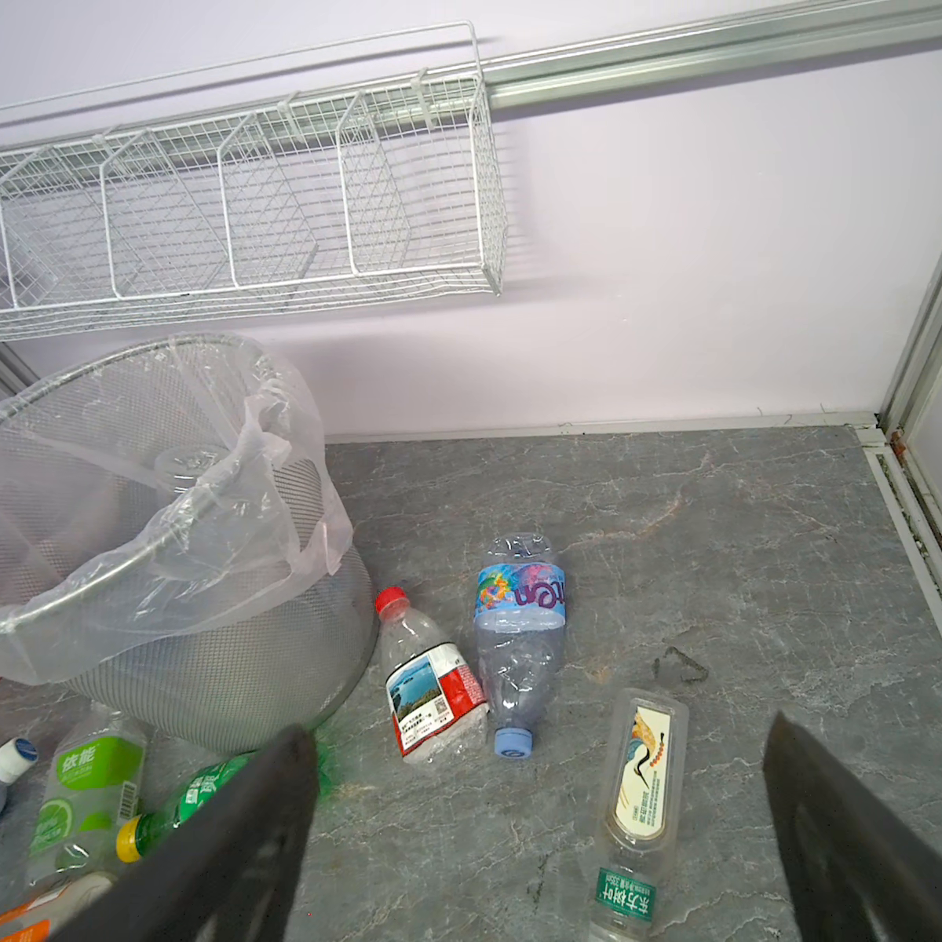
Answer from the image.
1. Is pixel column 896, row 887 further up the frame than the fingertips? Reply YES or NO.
NO
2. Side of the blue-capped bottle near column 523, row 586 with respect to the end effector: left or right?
left
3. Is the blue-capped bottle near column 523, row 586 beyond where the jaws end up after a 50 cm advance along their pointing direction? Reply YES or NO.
NO
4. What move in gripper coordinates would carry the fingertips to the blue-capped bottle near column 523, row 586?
left 1.4 cm, down 24.7 cm, forward 34.7 cm
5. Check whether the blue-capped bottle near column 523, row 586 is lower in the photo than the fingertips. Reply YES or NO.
NO
